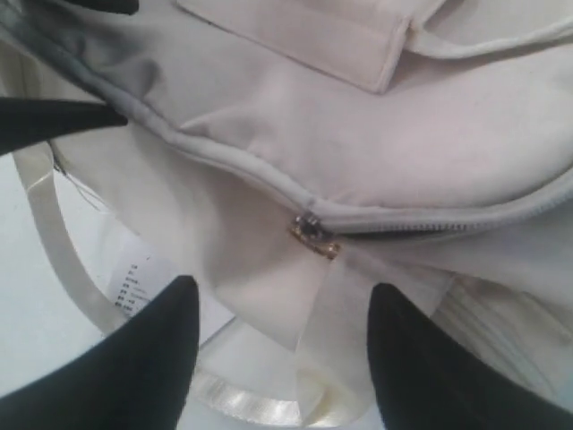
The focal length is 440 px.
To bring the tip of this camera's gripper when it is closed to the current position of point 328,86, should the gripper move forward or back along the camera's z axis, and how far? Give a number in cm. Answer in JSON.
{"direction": "forward", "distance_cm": 8.1}

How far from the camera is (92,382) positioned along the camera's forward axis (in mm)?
69

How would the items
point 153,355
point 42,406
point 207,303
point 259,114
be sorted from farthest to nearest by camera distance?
1. point 207,303
2. point 259,114
3. point 153,355
4. point 42,406

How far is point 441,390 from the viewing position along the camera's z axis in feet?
0.238

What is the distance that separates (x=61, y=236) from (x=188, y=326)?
24.7cm

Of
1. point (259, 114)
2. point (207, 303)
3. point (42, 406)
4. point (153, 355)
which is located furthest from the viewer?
point (207, 303)

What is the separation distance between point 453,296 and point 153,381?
112 mm

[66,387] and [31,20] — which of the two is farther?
[31,20]

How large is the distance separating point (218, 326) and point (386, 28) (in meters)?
0.193

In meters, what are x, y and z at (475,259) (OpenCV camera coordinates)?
(0.061, 0.020, 0.143)

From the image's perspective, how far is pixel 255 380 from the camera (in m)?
0.260

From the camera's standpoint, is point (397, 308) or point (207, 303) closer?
point (397, 308)

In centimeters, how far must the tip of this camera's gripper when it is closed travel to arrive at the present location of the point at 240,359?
16.2

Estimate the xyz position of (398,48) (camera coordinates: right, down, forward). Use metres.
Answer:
(0.049, -0.064, 0.193)

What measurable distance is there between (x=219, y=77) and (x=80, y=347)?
204mm

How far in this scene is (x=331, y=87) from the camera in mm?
201

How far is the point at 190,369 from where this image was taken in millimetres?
112

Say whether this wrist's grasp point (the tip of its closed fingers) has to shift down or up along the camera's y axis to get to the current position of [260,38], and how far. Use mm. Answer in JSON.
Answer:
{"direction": "up", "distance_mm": 108}

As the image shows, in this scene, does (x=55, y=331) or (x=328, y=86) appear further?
(x=55, y=331)

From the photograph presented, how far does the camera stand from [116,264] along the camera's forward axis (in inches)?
11.82

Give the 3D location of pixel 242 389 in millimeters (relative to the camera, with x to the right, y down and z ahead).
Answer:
(-25, 113, 259)

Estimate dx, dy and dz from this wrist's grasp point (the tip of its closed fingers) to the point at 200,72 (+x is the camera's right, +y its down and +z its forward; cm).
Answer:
(-3.5, -8.4, 6.8)

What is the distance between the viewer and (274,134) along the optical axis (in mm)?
174

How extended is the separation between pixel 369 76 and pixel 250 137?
0.066 meters

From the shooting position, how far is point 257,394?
25.7 centimetres

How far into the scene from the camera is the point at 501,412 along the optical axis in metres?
0.065

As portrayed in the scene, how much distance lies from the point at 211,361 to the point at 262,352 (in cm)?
3.2
